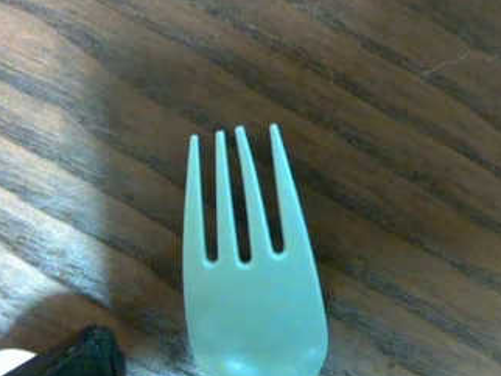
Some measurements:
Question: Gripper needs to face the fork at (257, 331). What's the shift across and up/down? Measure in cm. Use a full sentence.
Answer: Along its own axes, the gripper should go toward the fork at (257, 331) by 0.9 cm to the left and 0.6 cm up.

